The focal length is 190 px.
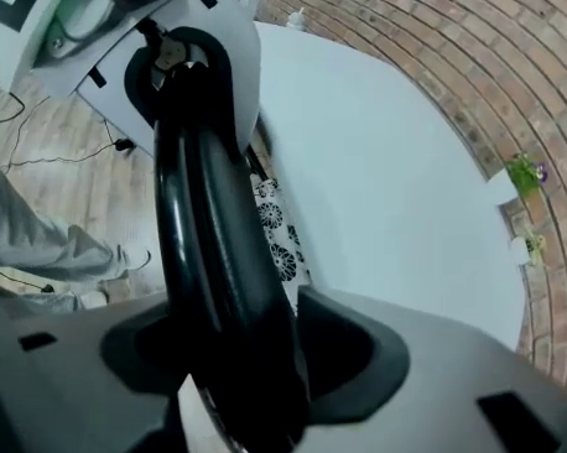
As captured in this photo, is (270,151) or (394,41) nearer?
(270,151)

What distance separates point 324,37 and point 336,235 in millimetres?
1053

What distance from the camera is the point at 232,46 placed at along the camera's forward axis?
0.231 ft

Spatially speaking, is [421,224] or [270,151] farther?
[421,224]

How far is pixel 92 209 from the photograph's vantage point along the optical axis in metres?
0.600

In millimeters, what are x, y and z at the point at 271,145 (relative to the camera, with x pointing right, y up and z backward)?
(-9, 72, -156)

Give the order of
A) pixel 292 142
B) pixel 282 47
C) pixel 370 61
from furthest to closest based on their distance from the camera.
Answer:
pixel 370 61
pixel 282 47
pixel 292 142

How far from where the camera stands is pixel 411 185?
0.199 m

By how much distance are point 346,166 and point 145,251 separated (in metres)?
0.840

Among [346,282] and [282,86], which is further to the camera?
[282,86]

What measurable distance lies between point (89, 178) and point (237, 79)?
1082 millimetres

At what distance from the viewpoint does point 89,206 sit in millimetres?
598

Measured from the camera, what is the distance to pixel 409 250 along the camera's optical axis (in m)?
0.162

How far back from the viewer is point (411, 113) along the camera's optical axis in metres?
0.306

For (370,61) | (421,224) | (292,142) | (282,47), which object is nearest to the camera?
(292,142)

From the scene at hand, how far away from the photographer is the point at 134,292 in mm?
624

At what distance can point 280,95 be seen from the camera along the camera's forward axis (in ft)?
0.576

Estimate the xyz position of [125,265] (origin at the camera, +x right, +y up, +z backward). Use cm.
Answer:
(-65.3, -19.4, -62.9)

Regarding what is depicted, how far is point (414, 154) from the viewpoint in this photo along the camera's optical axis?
233mm

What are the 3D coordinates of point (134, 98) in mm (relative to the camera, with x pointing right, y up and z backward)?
(-90, 76, -74)

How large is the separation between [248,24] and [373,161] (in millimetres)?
171

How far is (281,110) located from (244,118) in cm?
7.4

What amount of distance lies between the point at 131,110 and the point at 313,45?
0.410 meters
